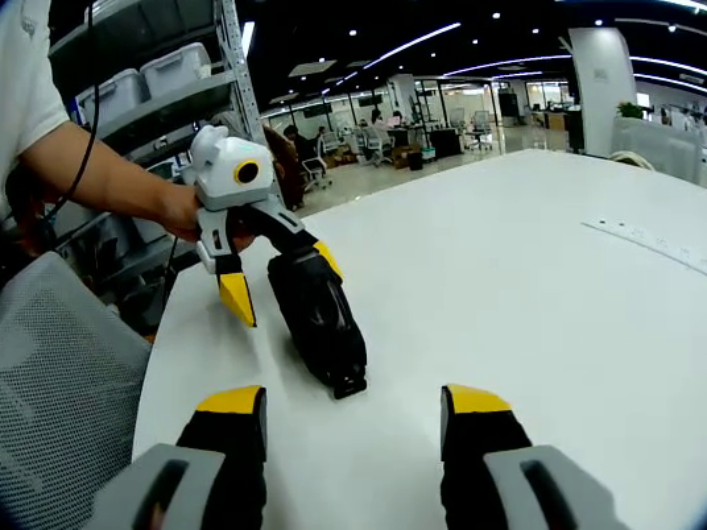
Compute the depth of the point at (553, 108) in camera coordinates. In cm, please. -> 421.0
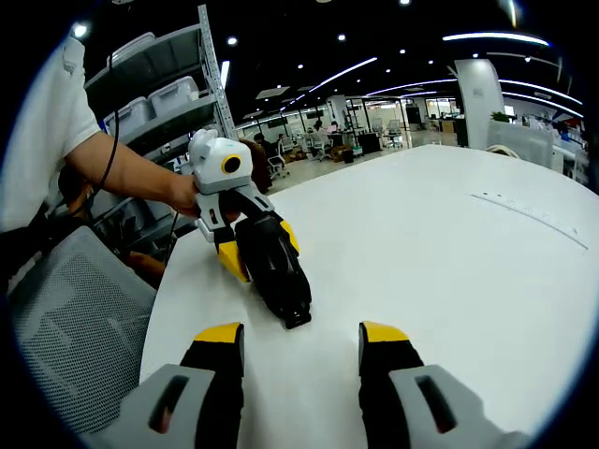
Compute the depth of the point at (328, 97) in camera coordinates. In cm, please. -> 523.1
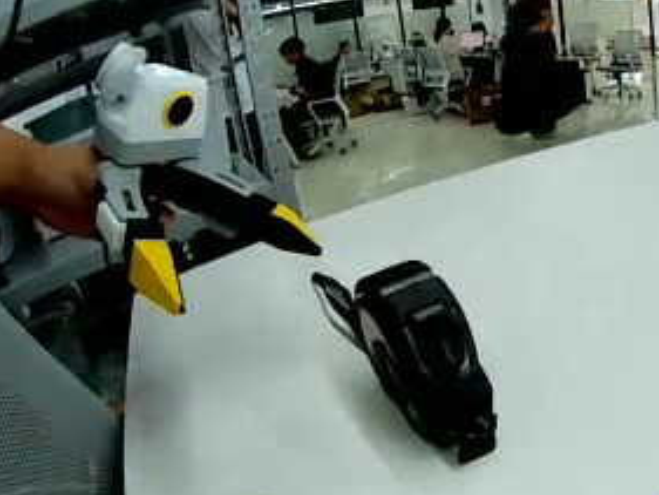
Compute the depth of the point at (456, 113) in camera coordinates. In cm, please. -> 514.7
